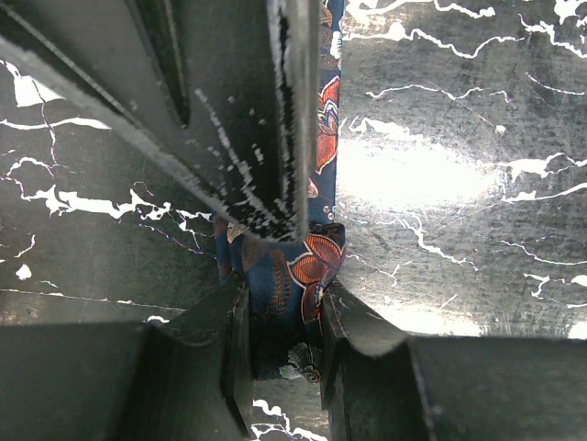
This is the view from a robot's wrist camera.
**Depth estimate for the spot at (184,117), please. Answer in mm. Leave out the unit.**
64

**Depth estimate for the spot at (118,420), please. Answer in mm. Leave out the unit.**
29

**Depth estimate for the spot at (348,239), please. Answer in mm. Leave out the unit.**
155

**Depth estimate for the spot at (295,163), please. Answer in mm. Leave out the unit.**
67

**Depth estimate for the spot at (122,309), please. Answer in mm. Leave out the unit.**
160

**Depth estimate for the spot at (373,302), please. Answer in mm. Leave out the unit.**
158

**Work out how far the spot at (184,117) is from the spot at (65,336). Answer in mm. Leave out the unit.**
43

